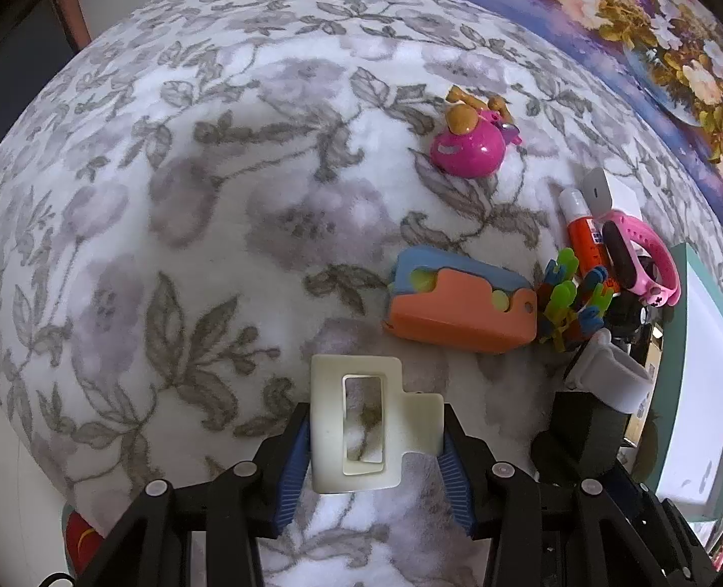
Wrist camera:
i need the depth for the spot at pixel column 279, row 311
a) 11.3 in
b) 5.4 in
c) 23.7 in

b)

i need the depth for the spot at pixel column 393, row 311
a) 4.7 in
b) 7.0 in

a)

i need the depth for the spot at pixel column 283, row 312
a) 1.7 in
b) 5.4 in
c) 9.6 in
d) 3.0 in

b)

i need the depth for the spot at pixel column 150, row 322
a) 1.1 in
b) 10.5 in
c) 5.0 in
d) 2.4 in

c)

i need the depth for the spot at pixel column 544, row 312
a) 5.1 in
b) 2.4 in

a)

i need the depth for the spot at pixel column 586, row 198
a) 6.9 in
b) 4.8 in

a)

